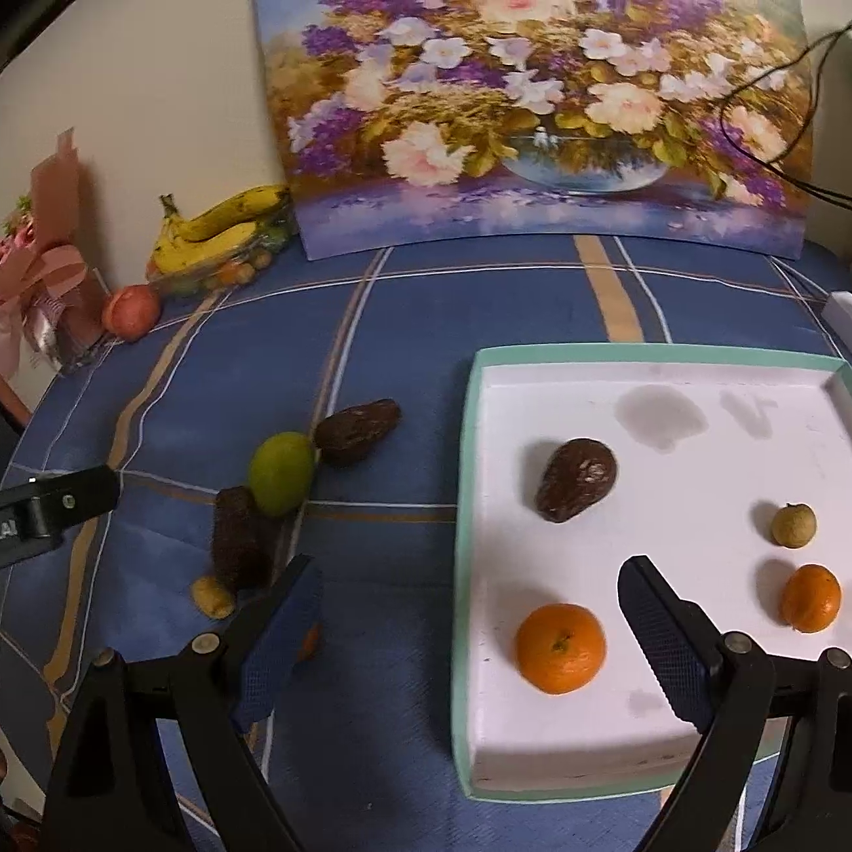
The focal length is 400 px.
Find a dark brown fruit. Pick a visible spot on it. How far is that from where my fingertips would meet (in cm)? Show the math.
Where the fingertips would meet: at (471, 561), depth: about 12.9 cm
Dark brown fruit: at (580, 468), depth: about 18.3 cm
Forward = object depth - fingertip depth = 18.3 - 12.9 = 5.4 cm
Right of the fingertips: about 5.2 cm
Down from the fingertips: about -2.8 cm
Total distance = sqrt(forward^2 + right^2 + down^2) = sqrt(5.4^2 + 5.2^2 + (-2.8)^2) = 8.0 cm
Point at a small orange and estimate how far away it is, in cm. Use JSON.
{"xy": [562, 649], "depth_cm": 13.8}
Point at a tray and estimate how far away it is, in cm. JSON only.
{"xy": [719, 436], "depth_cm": 21.5}
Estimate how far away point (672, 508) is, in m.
0.195
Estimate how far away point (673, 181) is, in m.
0.302
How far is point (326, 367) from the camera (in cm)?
28.4
